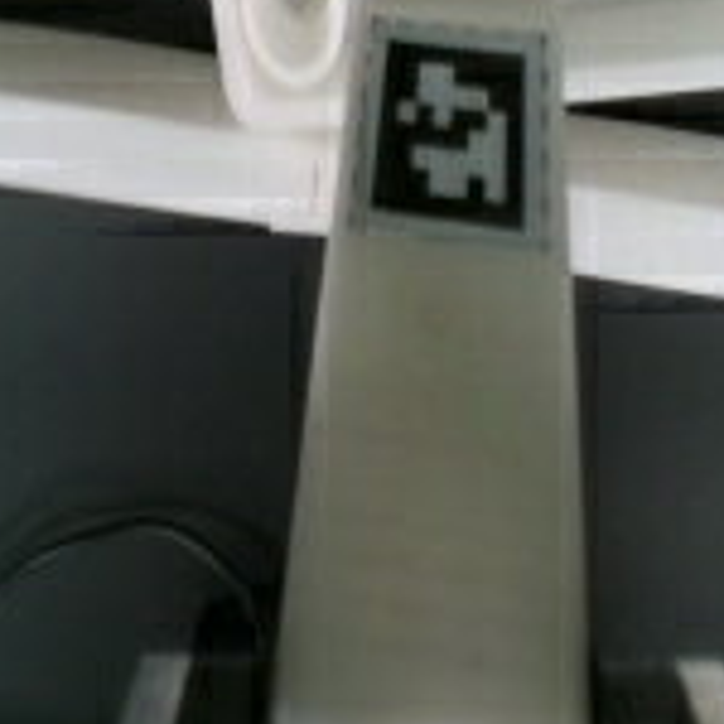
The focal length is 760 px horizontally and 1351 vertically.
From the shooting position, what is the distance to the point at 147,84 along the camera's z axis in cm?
25.8

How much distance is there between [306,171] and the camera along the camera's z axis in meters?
0.26

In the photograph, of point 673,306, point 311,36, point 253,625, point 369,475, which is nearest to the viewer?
point 369,475

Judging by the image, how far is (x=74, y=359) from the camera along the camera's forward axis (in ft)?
1.09

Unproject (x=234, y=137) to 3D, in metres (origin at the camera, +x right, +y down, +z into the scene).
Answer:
(-0.043, -0.042, 0.253)

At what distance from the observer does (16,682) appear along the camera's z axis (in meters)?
0.41

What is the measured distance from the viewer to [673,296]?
0.31 meters

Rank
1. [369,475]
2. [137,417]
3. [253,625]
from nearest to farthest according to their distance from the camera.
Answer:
[369,475]
[137,417]
[253,625]

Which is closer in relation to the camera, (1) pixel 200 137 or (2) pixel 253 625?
(1) pixel 200 137

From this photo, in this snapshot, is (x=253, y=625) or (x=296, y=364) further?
(x=253, y=625)

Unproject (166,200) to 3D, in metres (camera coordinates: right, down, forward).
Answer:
(-0.067, -0.031, 0.260)

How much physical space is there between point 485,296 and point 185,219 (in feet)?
0.76

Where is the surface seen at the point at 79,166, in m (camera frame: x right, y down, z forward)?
(-0.094, -0.037, 0.256)

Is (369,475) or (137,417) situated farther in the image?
(137,417)

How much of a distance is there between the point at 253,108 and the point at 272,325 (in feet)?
0.26

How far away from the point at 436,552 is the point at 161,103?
0.654ft

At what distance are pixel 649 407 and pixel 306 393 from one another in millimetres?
149

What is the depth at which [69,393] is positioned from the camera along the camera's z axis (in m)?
0.34

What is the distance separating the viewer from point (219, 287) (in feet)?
1.03

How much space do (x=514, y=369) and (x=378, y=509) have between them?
1.9 cm

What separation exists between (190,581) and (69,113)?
0.17 metres

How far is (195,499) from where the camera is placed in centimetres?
36.0

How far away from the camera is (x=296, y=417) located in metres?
0.34
